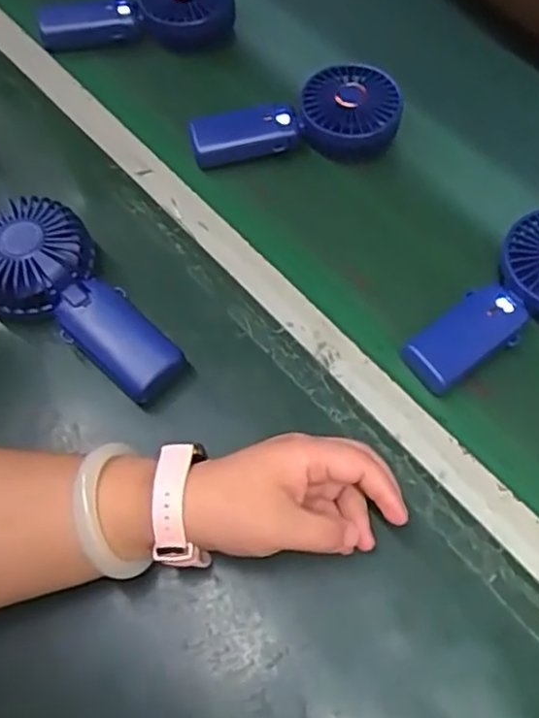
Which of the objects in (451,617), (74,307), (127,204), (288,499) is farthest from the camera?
(127,204)

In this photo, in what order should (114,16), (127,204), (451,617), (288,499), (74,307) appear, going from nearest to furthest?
(288,499), (451,617), (74,307), (127,204), (114,16)

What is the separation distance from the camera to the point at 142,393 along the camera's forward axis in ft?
1.50

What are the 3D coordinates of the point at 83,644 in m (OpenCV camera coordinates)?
(-0.105, 0.161, 0.422)

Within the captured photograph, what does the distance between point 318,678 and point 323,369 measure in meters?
0.19

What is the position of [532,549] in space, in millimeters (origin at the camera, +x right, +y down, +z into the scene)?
(168, 121, 441)

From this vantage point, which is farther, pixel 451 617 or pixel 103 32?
pixel 103 32

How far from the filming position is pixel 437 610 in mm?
421

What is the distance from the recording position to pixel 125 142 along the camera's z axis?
542mm

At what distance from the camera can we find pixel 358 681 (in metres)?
0.41

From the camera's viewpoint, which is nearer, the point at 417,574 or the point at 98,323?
the point at 417,574

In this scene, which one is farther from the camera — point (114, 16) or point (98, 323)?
point (114, 16)

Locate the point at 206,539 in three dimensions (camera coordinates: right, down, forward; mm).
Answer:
(-33, 97, 390)

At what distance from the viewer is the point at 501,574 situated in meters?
0.43

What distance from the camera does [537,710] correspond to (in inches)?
15.75

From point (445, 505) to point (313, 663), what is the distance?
0.402ft

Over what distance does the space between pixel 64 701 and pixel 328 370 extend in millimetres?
248

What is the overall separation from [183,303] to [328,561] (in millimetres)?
206

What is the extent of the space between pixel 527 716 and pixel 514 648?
1.33 inches

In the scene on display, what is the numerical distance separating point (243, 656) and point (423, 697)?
10.4cm

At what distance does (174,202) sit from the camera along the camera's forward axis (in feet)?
1.77

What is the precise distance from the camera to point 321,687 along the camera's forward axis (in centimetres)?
40.6

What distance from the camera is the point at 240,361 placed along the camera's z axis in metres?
0.49
